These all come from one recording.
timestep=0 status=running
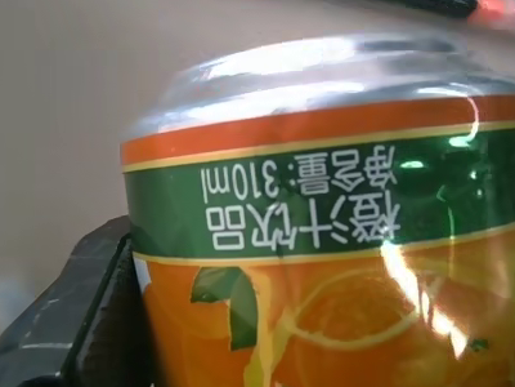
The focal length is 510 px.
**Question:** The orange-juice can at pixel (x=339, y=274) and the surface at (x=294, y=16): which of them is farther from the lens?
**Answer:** The surface at (x=294, y=16)

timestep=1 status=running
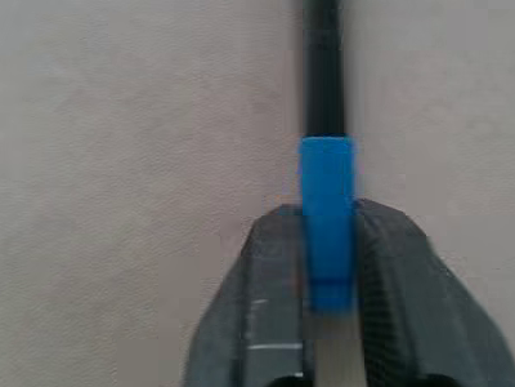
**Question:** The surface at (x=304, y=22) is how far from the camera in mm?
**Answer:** 107 millimetres

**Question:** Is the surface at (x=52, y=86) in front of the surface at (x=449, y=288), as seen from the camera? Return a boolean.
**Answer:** False

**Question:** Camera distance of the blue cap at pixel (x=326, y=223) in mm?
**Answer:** 93 millimetres

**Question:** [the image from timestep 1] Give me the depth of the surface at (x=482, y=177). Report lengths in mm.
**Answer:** 104 millimetres

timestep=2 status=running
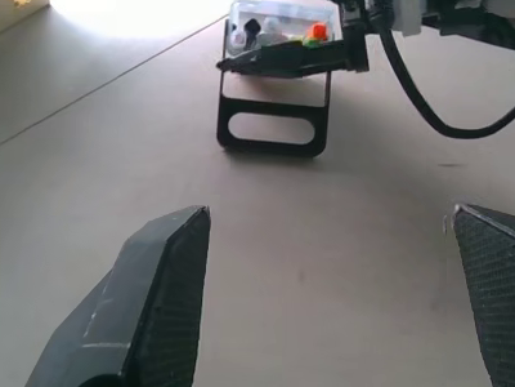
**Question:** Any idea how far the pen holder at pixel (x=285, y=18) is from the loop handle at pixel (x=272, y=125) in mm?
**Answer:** 79 millimetres

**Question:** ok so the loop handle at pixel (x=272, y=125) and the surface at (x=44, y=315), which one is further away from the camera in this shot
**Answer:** The loop handle at pixel (x=272, y=125)

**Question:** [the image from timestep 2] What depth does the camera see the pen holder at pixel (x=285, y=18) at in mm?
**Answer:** 341 millimetres

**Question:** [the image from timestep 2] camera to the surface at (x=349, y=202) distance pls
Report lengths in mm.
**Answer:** 326 millimetres

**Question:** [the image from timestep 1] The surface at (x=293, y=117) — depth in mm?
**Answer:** 104 millimetres

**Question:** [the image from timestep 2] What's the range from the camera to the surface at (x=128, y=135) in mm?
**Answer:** 362 millimetres

